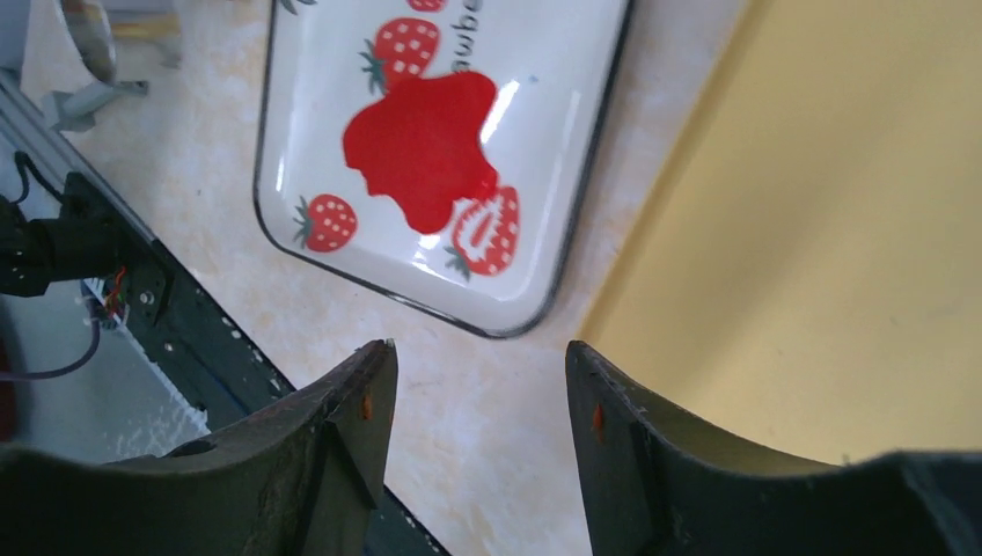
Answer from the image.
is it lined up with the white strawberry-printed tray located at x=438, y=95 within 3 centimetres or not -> no
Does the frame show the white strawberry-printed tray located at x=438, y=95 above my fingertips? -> yes
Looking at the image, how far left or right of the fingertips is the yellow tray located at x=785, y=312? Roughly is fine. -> right: 15 centimetres
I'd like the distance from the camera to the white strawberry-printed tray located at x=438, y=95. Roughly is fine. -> 32 centimetres
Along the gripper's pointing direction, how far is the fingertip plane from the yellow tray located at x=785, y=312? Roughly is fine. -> 7 centimetres
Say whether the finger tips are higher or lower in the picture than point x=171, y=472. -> higher
